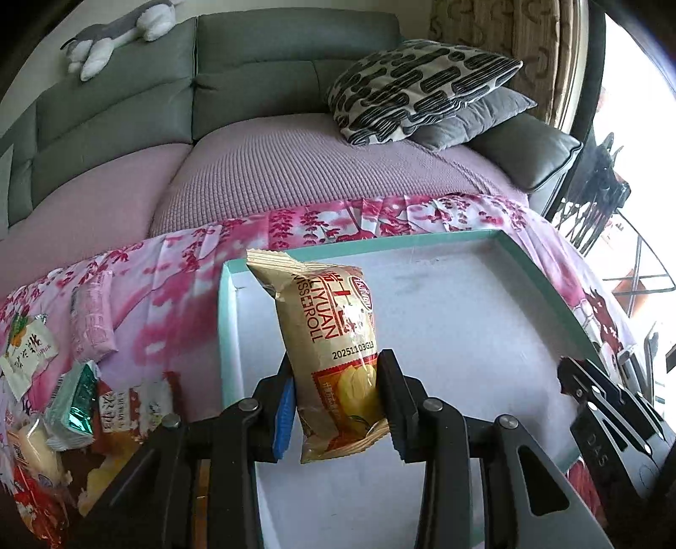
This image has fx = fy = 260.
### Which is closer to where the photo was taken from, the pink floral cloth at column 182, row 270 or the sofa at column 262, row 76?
In this photo, of the pink floral cloth at column 182, row 270 and the sofa at column 262, row 76, the one closer to the camera is the pink floral cloth.

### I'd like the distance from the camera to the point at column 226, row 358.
The point at column 226, row 358 appears at a camera distance of 5.7 inches.

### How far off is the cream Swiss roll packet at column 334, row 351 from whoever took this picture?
The depth of the cream Swiss roll packet at column 334, row 351 is 3.7 inches.

